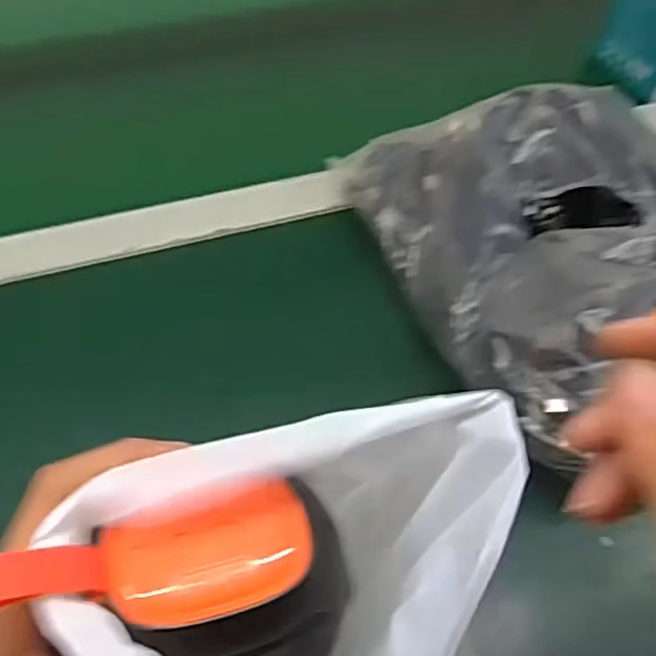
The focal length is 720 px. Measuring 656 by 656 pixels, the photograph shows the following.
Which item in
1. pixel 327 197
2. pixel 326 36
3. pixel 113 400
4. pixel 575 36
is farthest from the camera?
pixel 326 36

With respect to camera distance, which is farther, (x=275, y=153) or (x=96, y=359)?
(x=275, y=153)

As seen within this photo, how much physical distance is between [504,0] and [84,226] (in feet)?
1.729

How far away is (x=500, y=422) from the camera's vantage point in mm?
220

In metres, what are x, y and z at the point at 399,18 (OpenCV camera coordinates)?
(0.076, -0.327, 0.829)

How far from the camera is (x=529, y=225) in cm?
45.4

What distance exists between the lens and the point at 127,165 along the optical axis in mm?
823

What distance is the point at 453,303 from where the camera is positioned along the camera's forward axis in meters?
0.432

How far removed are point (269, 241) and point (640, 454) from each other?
1.155ft

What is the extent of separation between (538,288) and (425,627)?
23.3cm

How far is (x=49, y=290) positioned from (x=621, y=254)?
0.351 meters

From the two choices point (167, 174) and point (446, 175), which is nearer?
point (446, 175)

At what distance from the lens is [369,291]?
49.4cm

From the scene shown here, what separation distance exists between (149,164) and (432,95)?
32.4cm

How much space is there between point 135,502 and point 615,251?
313 millimetres

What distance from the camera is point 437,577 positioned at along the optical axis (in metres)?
0.223

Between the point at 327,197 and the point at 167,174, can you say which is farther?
the point at 167,174

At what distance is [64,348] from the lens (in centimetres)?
46.8

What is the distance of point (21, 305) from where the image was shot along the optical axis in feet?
1.538

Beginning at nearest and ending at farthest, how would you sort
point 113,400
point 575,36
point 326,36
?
point 113,400 → point 575,36 → point 326,36

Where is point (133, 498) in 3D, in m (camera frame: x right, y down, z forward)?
(-0.057, 0.050, 0.202)

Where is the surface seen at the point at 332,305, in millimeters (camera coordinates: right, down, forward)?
(2, -13, 495)

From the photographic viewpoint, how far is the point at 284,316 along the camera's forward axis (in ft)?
1.622
